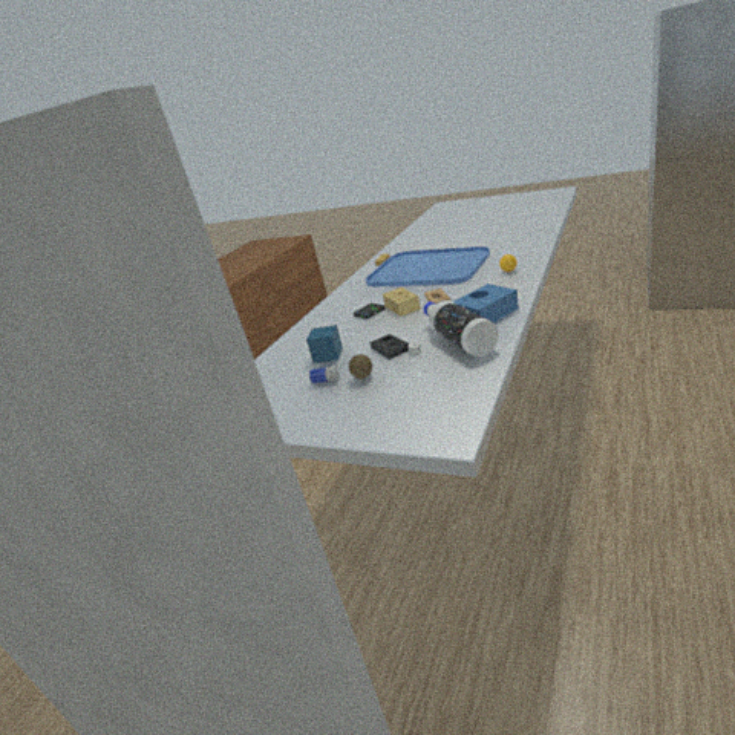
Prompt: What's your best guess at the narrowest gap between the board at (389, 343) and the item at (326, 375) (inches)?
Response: 3.7 inches.

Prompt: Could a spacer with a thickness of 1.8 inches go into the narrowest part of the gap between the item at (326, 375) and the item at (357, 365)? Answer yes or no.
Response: No.

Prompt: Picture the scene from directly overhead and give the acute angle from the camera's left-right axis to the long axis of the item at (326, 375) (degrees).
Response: 8°.

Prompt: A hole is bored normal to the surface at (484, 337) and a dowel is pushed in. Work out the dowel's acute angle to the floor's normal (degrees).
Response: 90°.

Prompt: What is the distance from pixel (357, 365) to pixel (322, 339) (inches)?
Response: 5.1 inches.

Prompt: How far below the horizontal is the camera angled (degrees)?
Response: 27°.

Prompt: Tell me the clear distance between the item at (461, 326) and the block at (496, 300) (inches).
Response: 0.5 inches.

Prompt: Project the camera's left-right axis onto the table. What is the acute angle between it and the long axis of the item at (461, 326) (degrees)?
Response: 68°.

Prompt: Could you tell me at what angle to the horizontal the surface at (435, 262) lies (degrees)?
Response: 0°.

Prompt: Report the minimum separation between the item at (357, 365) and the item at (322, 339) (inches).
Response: 3.2 inches.

